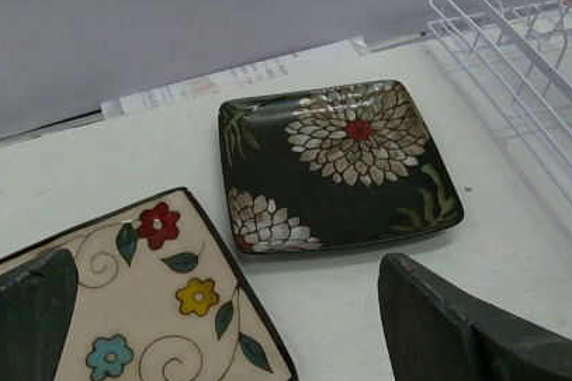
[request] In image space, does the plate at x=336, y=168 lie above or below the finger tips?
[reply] Above
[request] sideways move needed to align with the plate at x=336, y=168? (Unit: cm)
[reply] Right by 9.0 cm
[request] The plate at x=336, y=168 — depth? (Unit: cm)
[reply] 51.6 cm
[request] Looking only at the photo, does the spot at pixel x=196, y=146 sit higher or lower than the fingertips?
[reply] Higher
